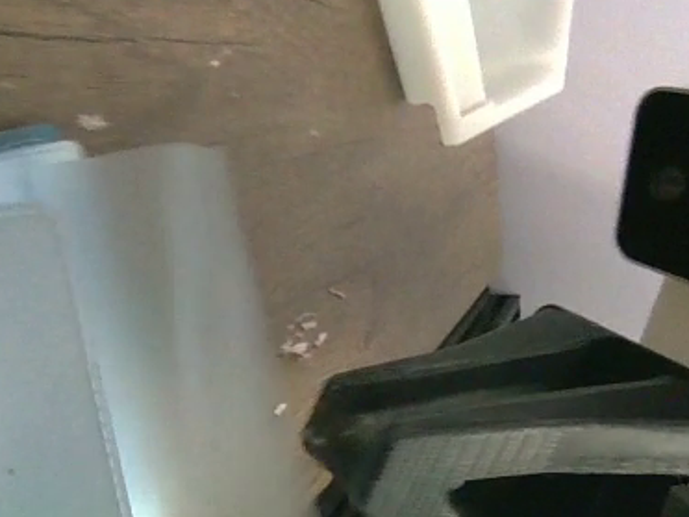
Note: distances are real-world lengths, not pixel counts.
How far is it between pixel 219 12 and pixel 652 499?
0.598ft

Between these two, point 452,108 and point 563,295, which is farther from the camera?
point 563,295

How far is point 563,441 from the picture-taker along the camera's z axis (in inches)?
4.78

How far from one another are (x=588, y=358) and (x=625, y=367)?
1.0 cm

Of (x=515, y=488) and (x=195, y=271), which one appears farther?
(x=195, y=271)

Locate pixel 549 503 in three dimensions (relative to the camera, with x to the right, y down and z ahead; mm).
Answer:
(41, 49, 147)

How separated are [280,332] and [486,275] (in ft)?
1.131

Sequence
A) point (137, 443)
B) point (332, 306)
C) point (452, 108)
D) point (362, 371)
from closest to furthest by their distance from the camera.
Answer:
point (362, 371) < point (137, 443) < point (332, 306) < point (452, 108)

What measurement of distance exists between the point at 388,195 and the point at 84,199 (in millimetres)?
216

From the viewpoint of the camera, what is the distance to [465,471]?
0.118 meters

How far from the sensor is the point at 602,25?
2.005 feet

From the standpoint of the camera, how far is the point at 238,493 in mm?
238

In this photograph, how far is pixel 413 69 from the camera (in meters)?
0.367

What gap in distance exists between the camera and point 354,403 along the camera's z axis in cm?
13.0

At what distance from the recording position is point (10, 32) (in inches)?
6.06

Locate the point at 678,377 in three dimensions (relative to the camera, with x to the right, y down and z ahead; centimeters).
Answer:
(7.2, 2.5, 15.7)

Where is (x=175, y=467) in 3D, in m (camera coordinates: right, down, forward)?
(-0.049, 0.061, 0.207)

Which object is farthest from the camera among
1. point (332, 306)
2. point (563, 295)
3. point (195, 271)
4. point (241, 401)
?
point (563, 295)

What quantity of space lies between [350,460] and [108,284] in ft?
0.297

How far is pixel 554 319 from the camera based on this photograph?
17.9 centimetres

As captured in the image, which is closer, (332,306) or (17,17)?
(17,17)

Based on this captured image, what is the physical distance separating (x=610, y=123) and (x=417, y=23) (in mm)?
351

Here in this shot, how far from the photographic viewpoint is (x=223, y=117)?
0.231 meters
